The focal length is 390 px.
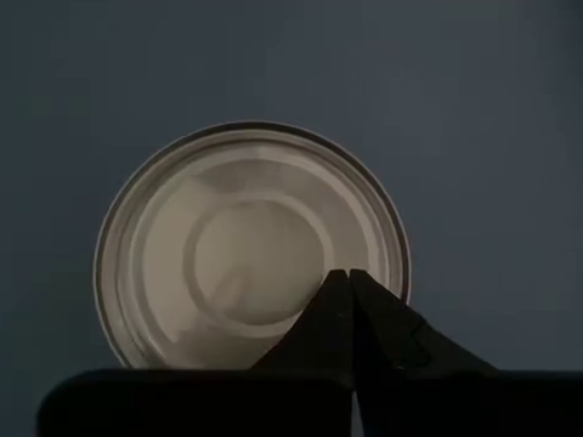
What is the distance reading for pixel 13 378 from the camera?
0.118m

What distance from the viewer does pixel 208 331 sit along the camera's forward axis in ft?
0.392

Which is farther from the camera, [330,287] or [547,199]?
[547,199]

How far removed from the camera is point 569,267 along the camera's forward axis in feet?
0.495

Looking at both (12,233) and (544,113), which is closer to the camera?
(12,233)

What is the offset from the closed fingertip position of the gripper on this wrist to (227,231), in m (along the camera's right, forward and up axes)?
(-0.035, 0.018, 0.015)

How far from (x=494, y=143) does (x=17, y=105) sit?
18.7 centimetres

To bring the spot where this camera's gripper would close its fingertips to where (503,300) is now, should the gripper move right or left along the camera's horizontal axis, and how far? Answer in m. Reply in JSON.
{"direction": "right", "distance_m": 0.064}

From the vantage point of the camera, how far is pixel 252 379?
1.37 inches

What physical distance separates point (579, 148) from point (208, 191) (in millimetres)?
162

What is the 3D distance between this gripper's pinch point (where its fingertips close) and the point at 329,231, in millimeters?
24

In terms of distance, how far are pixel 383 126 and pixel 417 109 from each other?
18 millimetres

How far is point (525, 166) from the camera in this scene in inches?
6.43

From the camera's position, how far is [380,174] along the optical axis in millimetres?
154

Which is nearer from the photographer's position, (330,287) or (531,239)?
(330,287)

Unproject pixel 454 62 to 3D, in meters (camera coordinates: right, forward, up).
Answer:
(0.074, 0.176, 0.071)

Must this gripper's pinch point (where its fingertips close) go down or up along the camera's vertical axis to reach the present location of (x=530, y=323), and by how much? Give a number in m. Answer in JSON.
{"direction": "down", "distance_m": 0.020}

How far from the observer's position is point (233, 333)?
0.393 feet

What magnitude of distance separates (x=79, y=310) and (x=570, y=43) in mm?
244

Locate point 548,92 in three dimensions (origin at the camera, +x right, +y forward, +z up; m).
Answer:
(0.119, 0.177, 0.058)

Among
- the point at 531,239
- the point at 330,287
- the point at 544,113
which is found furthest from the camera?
the point at 544,113

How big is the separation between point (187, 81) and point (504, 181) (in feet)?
0.441

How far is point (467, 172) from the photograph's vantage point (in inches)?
6.25

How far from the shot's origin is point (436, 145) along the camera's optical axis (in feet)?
0.529

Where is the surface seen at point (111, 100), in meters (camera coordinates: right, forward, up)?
(-0.067, 0.150, 0.044)

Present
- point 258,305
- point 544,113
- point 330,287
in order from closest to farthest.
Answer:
point 330,287 → point 258,305 → point 544,113

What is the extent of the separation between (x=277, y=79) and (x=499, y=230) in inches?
4.24
